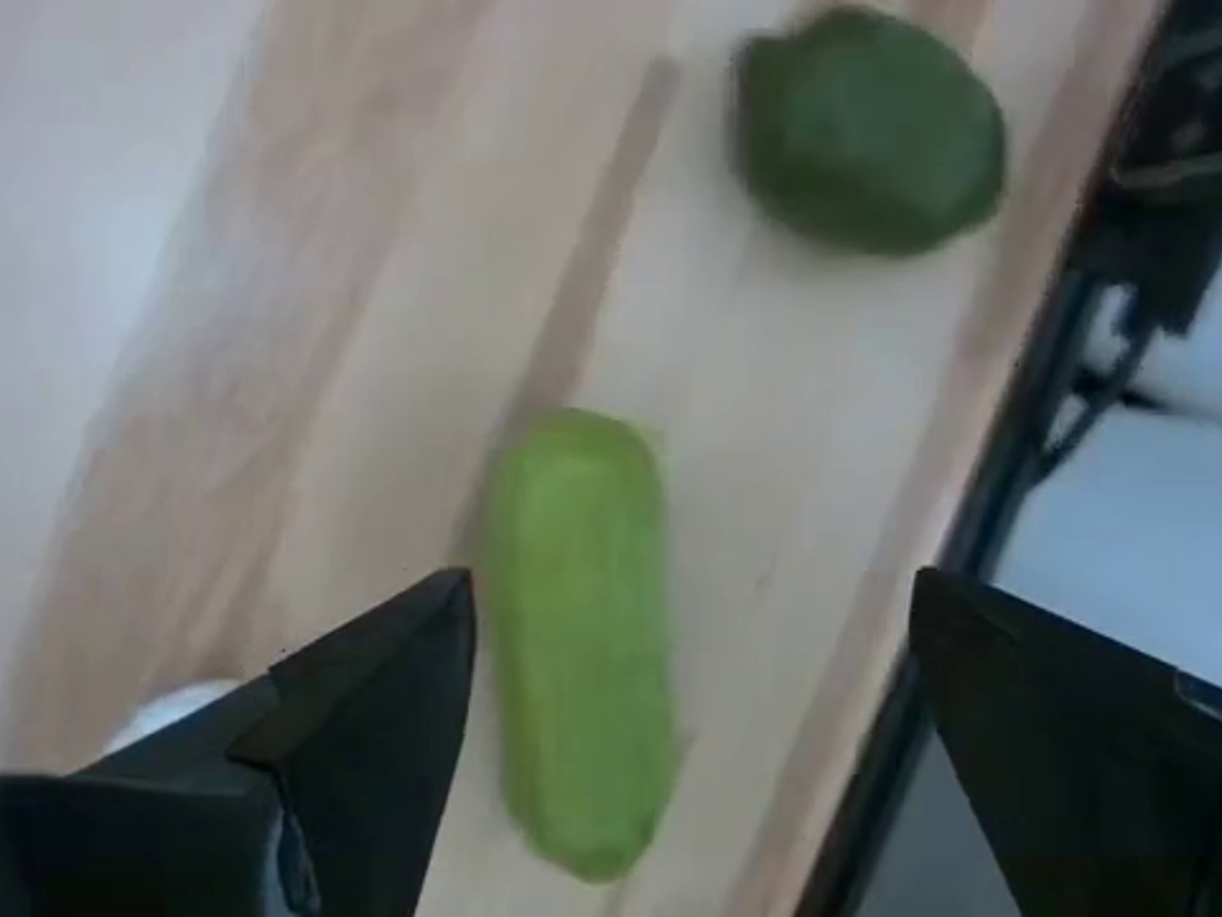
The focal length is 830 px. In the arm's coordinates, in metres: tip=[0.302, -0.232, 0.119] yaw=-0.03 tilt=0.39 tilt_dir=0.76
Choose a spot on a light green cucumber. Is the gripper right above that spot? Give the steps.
Light green cucumber: pixel (581, 640)
Spot straight below the gripper: (561, 524)
Gap right in the image ≈ 0.004 m
Gap up in the image ≈ -0.027 m
Image right, in the arm's axes = (cos(yaw), sin(yaw)) = (cos(-0.03), sin(-0.03)) = (1.000, -0.030)
Image up, in the arm's axes = (-sin(yaw), cos(yaw)) = (0.030, 1.000)
Move = gap right × image right + gap up × image up = 0.004 × (1.000, -0.030) + (-0.027) × (0.030, 1.000) = (0.003, -0.027) m
New position = tip + move = (0.302, -0.232) + (0.003, -0.027) = (0.305, -0.259) m
Distance to move = √(0.003² + (-0.027)²) = 0.027 m
Lined up (within 0.02 m)? 0.027 ≥ 0.02, so no
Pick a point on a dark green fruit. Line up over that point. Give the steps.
Dark green fruit: pixel (871, 128)
Spot straight below the gripper: (561, 524)
Gap right in the image ≈ 0.073 m
Gap up in the image ≈ 0.093 m
Image right, in the arm's axes = (cos(yaw), sin(yaw)) = (cos(-0.03), sin(-0.03)) = (1.000, -0.030)
Image up, in the arm's axes = (-sin(yaw), cos(yaw)) = (0.030, 1.000)
Move = gap right × image right + gap up × image up = 0.073 × (1.000, -0.030) + 0.093 × (0.030, 1.000) = (0.076, 0.091) m
New position = tip + move = (0.302, -0.232) + (0.076, 0.091) = (0.378, -0.141) m
Distance to move = √(0.076² + 0.091²) = 0.119 m
Lined up before moving (within 0.02 m)? 0.119 ≥ 0.02, so no
